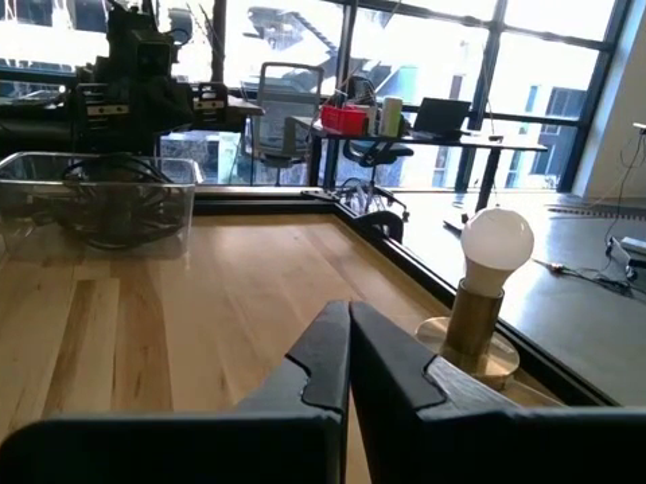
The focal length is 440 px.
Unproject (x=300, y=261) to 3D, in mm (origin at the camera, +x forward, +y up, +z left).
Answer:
(600, -27, 31)

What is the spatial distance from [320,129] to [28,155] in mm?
2081

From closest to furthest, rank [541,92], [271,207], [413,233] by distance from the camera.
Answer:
[271,207] → [413,233] → [541,92]

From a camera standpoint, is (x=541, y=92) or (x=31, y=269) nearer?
(x=31, y=269)

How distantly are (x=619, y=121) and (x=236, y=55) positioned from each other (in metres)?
4.104

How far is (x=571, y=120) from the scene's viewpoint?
481.4cm

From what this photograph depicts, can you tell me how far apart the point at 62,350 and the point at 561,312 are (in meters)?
2.625

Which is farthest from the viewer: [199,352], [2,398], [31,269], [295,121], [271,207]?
[295,121]

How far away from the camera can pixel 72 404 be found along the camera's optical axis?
0.313m

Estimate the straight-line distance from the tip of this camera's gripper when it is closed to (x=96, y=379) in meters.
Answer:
0.311

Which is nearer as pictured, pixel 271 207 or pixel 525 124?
pixel 271 207

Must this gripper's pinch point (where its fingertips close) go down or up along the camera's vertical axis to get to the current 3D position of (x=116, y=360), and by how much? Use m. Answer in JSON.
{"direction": "down", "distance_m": 0.082}

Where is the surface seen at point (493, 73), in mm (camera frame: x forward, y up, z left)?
(4184, 1616, -1624)

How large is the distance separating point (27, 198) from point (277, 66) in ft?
10.060

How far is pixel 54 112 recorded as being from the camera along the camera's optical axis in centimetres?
99.2

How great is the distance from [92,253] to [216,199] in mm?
283

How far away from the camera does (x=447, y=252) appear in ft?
10.224

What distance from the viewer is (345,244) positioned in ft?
2.231

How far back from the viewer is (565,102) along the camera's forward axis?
186.28 inches

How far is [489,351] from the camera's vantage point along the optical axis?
1.331ft

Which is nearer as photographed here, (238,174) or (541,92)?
(238,174)

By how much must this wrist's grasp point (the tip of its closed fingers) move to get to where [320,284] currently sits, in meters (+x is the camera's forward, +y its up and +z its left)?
(0.433, -0.034, 0.011)

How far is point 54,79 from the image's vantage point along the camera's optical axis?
9.547ft

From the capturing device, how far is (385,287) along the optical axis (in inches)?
21.87

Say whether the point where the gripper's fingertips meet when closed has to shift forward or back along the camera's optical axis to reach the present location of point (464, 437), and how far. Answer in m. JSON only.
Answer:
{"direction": "back", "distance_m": 0.065}

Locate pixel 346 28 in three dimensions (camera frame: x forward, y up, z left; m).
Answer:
(3.436, 1.688, -0.184)

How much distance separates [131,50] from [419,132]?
2446mm
